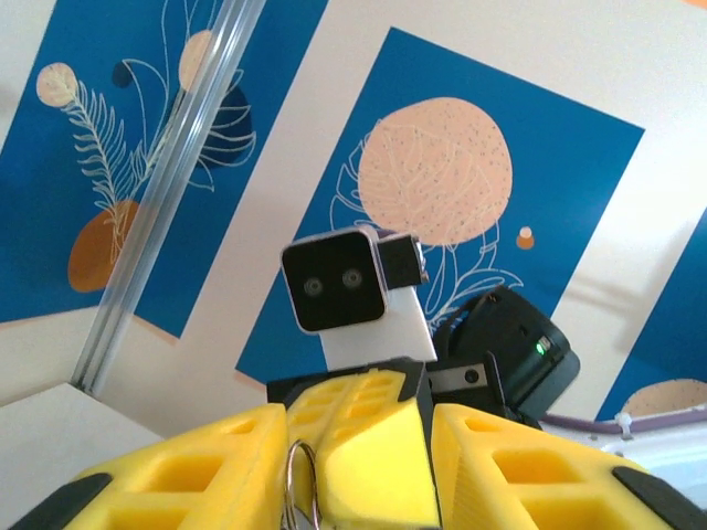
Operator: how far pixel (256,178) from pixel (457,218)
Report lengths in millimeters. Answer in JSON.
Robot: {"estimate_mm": 335}
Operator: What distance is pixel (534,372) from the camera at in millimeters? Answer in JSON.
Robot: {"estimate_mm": 237}
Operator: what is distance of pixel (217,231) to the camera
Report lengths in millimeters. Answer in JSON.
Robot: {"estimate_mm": 736}
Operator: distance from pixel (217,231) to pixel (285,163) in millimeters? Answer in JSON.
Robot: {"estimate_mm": 163}
